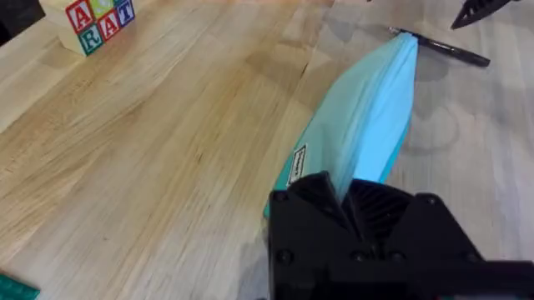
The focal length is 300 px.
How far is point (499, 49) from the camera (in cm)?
44.3
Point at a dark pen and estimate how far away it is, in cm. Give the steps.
Location: (449, 50)
Opposite edges: (389, 27), (488, 64)
Size in the image = √((488 − 389)² + (64 − 27)²) = 106 px
Physical size ≈ 14.1 cm
Depth = focal length × physical size ÷ size in the image = 300 × 14.1 ÷ 106 = 39.9 cm
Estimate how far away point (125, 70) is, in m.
0.338
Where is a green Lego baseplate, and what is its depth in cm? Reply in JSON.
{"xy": [13, 287], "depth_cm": 20.9}
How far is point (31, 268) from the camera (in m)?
0.220
